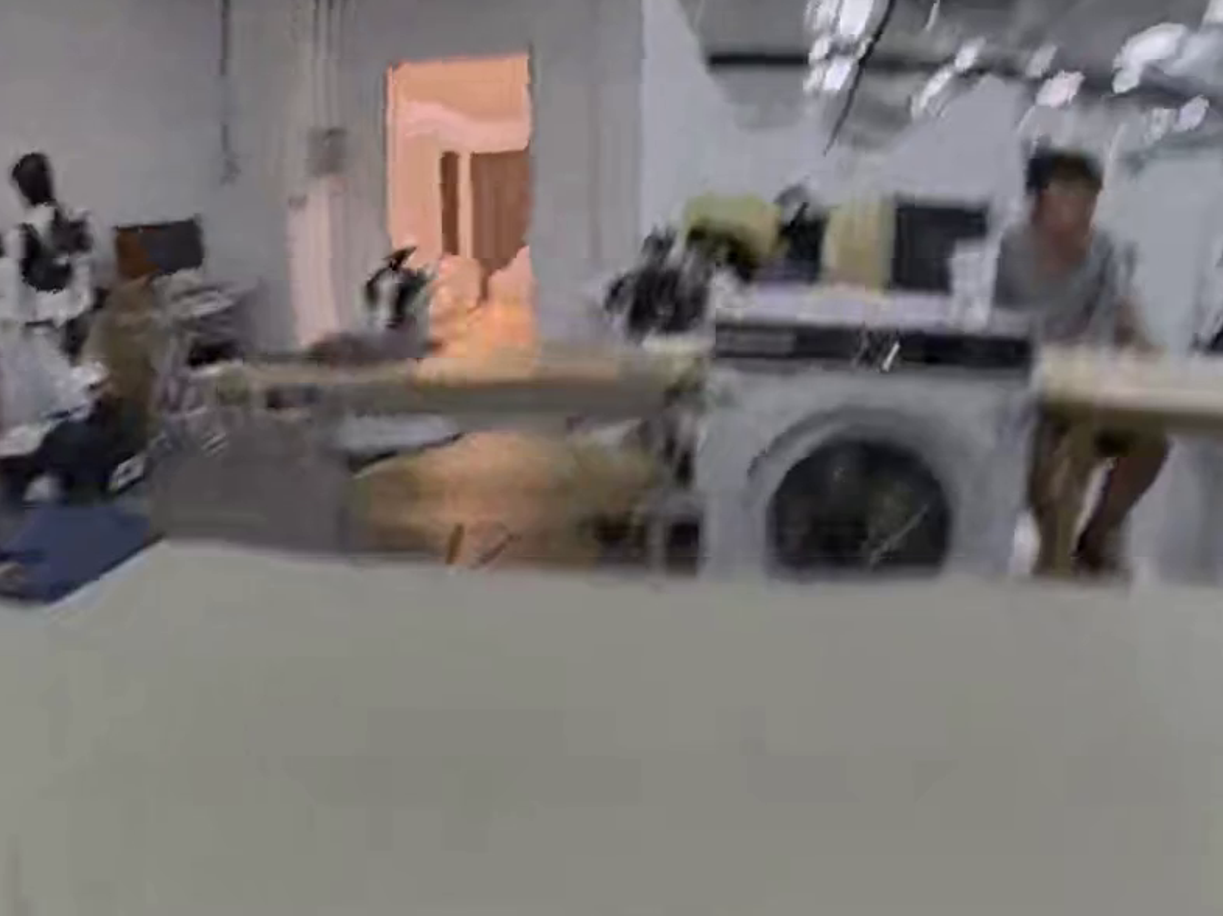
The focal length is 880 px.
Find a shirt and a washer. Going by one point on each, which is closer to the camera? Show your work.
Shirt: pixel (1086, 304), depth: about 228.3 cm
Washer: pixel (869, 420), depth: about 149.9 cm
Compare the depths: 149.9 < 228.3
Closer: washer
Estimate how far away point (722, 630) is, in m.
0.947
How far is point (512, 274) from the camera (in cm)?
632.6
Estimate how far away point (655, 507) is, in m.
1.890
